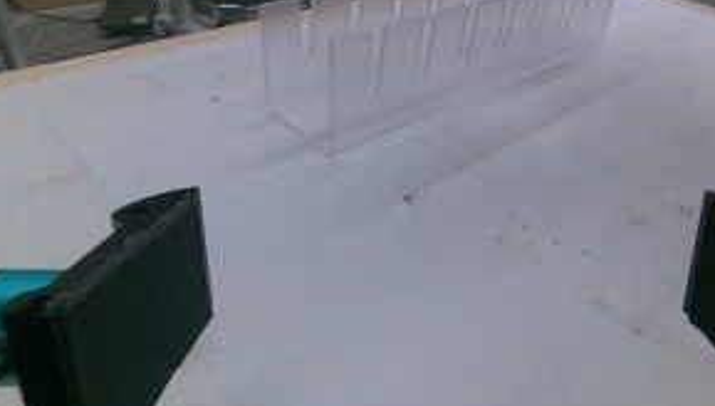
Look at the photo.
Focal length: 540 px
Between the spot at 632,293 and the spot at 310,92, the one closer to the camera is the spot at 632,293.
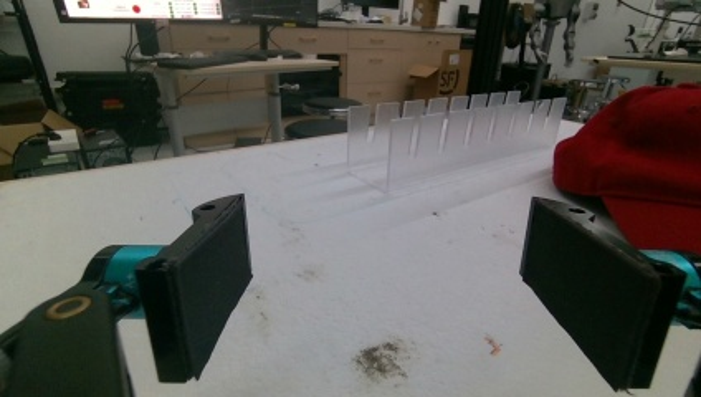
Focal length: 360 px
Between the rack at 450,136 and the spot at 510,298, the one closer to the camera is the spot at 510,298.
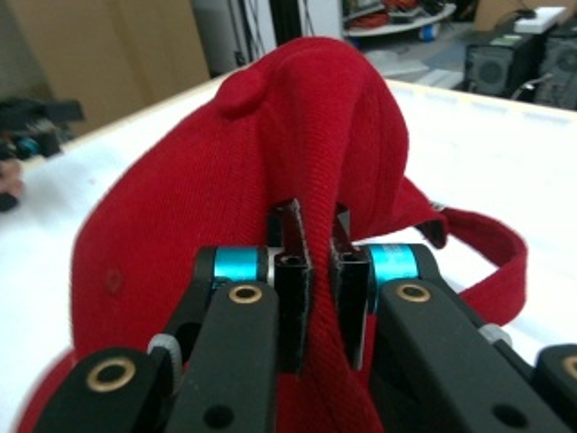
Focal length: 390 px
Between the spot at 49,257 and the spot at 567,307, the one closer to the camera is the spot at 567,307.
